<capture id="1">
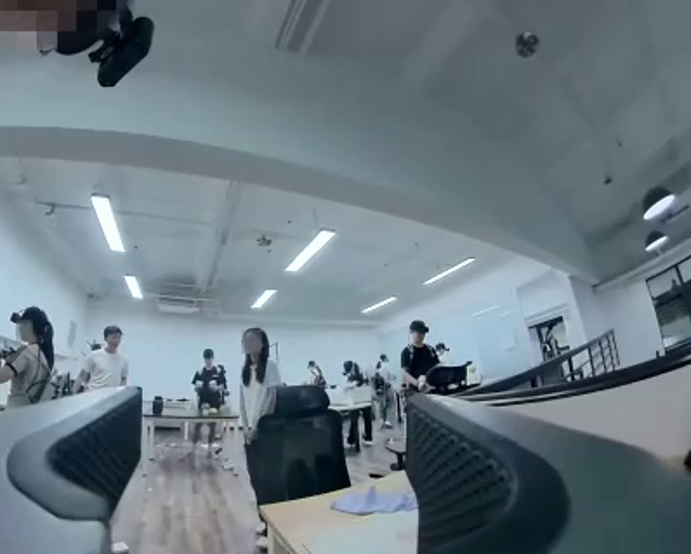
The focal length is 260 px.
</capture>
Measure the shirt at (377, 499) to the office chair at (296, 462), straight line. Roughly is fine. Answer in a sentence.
A string stretched from the shirt at (377, 499) to the office chair at (296, 462) would measure 0.6 m.
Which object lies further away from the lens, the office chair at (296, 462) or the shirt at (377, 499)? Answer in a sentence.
Between the office chair at (296, 462) and the shirt at (377, 499), the more distant from the lens is the office chair.
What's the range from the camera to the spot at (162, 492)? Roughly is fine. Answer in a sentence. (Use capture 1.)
The camera is separated from the spot at (162, 492) by 1.8 m.
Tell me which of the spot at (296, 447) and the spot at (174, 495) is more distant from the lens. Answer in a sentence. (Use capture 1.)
Comparing the spot at (174, 495) and the spot at (296, 447), the more distant object is the spot at (174, 495).
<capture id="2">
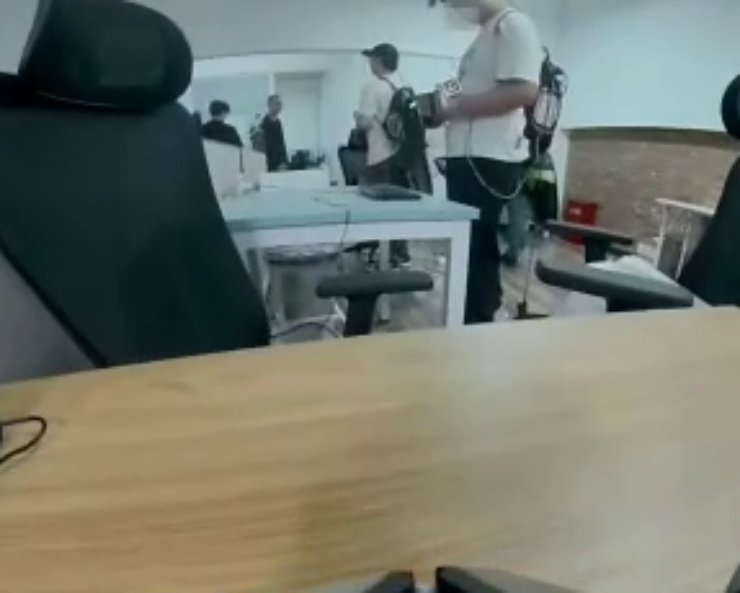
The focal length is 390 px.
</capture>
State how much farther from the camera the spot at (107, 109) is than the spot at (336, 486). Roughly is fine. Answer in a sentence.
The difference in camera distance, the spot at (107, 109) minus the spot at (336, 486), is 0.3 m.
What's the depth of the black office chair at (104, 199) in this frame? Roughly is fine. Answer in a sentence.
From the look of it, the black office chair at (104, 199) is 0.4 m from the camera.
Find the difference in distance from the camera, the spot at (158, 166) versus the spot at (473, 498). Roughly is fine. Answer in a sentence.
Behind the spot at (473, 498), at a greater camera distance, sits the spot at (158, 166), by 0.4 m.
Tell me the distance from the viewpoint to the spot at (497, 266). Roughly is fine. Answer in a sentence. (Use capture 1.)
Along the camera's viewing axis, the spot at (497, 266) is 5.3 m out.
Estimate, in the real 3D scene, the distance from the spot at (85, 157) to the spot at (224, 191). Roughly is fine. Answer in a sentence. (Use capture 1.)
A straight line from the spot at (85, 157) to the spot at (224, 191) would be 2.2 m long.
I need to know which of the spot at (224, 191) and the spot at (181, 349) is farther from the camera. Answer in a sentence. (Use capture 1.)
From the camera's viewpoint, the farther of the spot at (224, 191) and the spot at (181, 349) is the spot at (181, 349).
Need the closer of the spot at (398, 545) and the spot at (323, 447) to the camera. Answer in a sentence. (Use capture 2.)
Comparing how far the spot at (398, 545) and the spot at (323, 447) are from the camera, the nearer is the spot at (398, 545).
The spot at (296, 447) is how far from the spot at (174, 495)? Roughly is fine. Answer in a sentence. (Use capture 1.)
The spot at (174, 495) and the spot at (296, 447) are 1.9 m apart.
